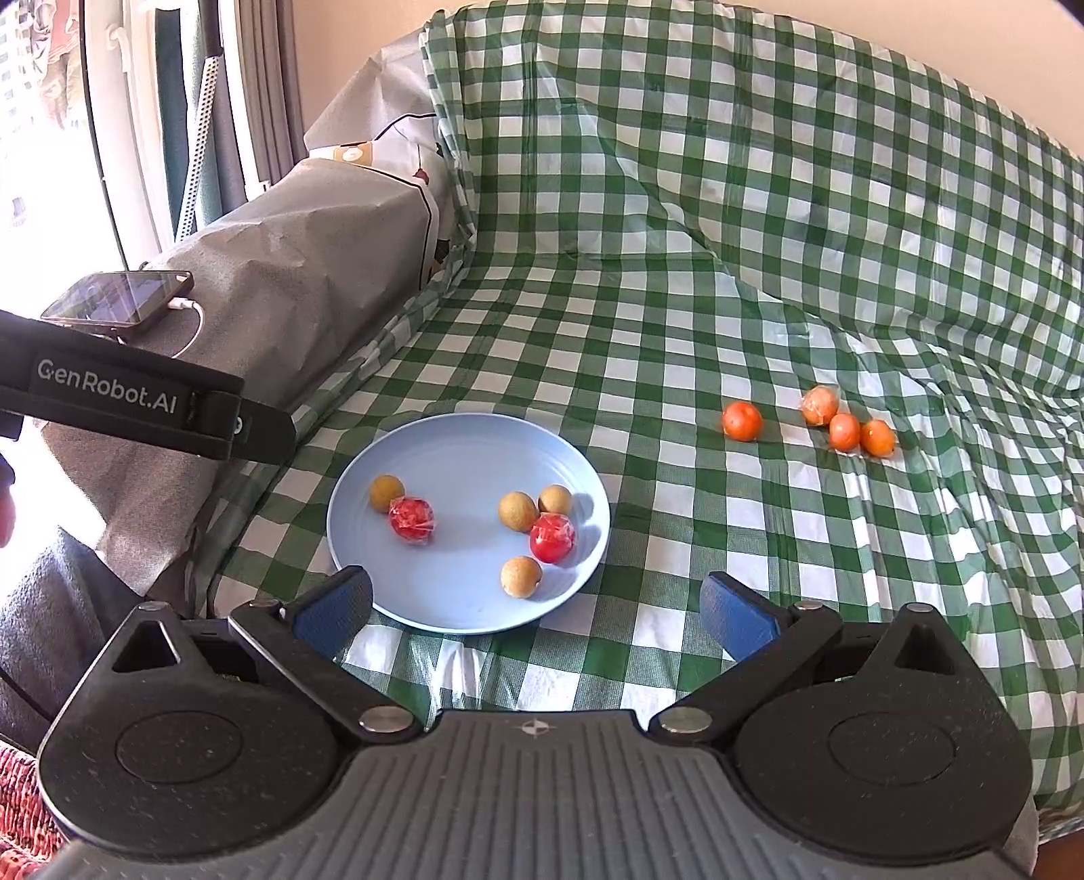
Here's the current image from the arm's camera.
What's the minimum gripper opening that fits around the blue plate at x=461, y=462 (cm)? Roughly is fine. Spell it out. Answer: nineteen centimetres
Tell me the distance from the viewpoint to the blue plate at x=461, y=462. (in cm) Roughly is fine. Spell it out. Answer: thirty-nine centimetres
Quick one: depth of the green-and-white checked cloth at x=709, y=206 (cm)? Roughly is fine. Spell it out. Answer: fifty-eight centimetres
